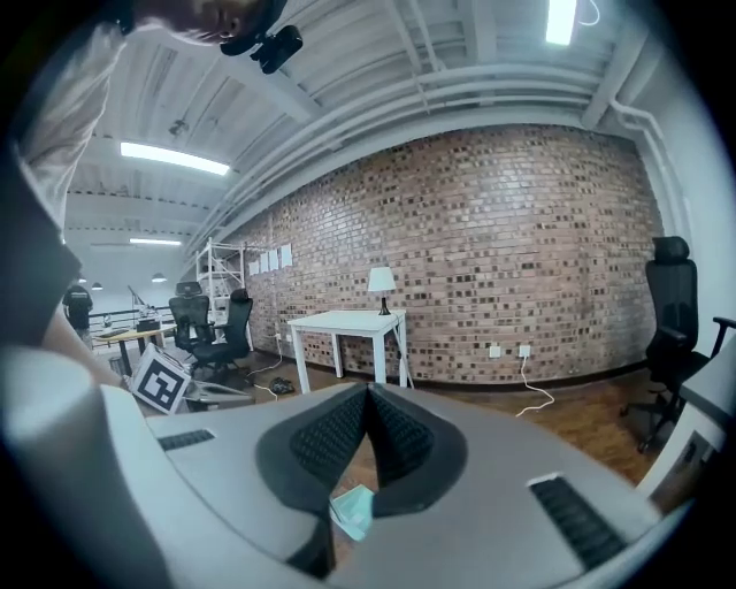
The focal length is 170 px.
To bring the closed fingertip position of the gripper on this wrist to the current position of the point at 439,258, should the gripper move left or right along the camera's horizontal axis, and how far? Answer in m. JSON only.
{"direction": "right", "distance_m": 0.595}

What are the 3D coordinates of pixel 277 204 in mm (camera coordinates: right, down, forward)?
(-1236, -1273, 2125)

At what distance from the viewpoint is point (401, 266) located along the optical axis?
1457 millimetres

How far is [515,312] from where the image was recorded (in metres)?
1.079

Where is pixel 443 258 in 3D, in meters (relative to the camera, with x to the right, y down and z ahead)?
(0.613, -0.293, 1.303)

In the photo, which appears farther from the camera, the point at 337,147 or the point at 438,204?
the point at 337,147

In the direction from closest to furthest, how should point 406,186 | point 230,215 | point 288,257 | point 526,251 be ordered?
1. point 526,251
2. point 406,186
3. point 288,257
4. point 230,215

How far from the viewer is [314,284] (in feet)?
6.234

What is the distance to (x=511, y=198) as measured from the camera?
1.015 meters

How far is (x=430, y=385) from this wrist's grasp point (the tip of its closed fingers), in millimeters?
1604

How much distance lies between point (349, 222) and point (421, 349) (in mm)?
1368

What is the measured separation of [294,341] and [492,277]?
161.5cm

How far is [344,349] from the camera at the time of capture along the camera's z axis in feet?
5.847

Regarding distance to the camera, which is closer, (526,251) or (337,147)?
(526,251)

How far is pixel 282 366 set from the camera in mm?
2064

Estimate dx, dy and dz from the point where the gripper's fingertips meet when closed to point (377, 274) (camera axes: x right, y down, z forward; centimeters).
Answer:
(9.0, -20.2, 113.3)

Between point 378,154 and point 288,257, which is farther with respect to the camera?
point 288,257

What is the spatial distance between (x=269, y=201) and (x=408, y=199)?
2.024 m

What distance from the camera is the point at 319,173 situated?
1750mm

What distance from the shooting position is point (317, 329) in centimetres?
115.4

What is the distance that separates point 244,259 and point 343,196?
210.9cm

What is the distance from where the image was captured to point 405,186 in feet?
4.509

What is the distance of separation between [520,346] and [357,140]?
2.464 metres

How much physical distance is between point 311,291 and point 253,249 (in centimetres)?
142.7

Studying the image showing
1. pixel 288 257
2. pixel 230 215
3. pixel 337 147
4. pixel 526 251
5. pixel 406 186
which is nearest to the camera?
pixel 526 251

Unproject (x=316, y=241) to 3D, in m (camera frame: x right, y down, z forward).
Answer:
(-0.546, -0.599, 1.842)

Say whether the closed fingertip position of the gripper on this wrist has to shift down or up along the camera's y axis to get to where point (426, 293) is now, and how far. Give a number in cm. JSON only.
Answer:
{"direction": "up", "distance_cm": 6.3}
